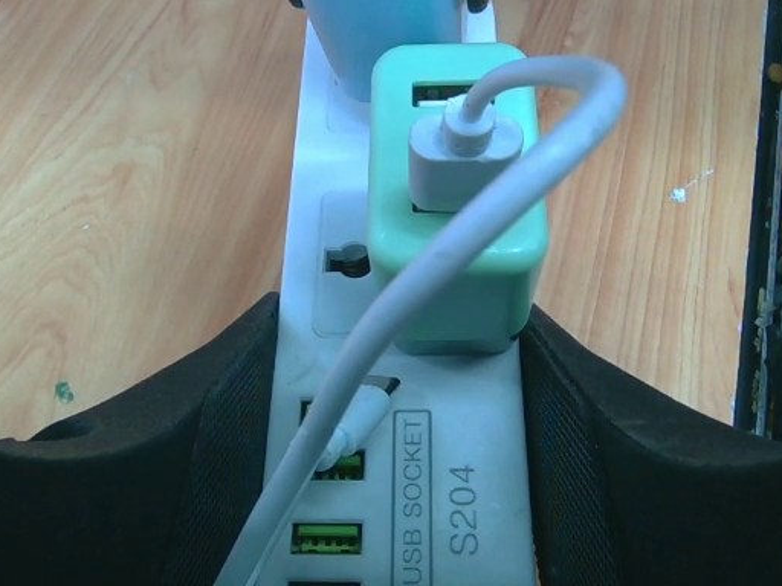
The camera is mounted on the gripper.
How far is the white power strip from me, looking through this camera?
(A) 11.4 cm
(B) 41.7 cm
(C) 21.8 cm
Answer: A
The white power strip sideways from the fingers: how far?
Answer: Right 0.7 cm.
